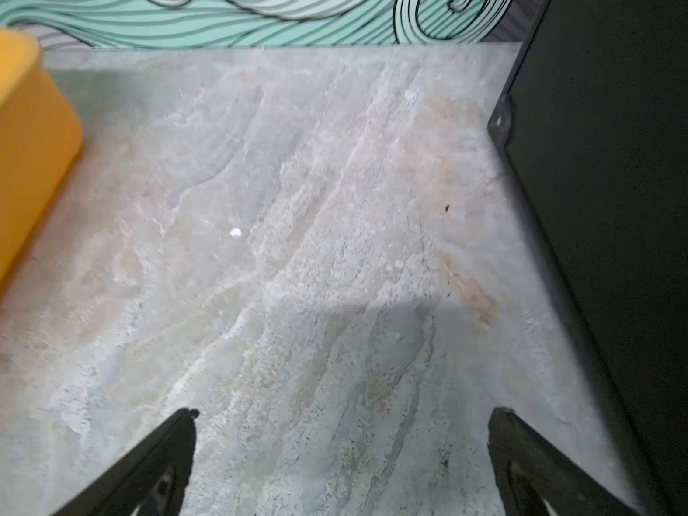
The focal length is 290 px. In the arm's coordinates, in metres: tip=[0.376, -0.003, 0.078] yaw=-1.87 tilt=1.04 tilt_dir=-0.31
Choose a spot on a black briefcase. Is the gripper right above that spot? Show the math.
Black briefcase: at (637, 181)
Spot straight below the gripper: (336, 442)
Error right in the image ≈ 0.139 m
Error up in the image ≈ 0.095 m
Image right, in the arm's axes = (cos(yaw), sin(yaw)) = (cos(-1.87), sin(-1.87)) = (-0.295, -0.956)
Image up, in the arm's axes = (-sin(yaw), cos(yaw)) = (0.956, -0.295)
Move = error right * image right + error up * image up = 0.139 * (-0.295, -0.956) + 0.095 * (0.956, -0.295) = (0.050, -0.161) m
Target = tip + move = (0.376, -0.003) + (0.050, -0.161) = (0.426, -0.164) m
Length of the move = sqrt(0.050^2 + (-0.161)^2) = 0.169 m
Lined up (within 0.02 m)? 0.169 >= 0.02, so no
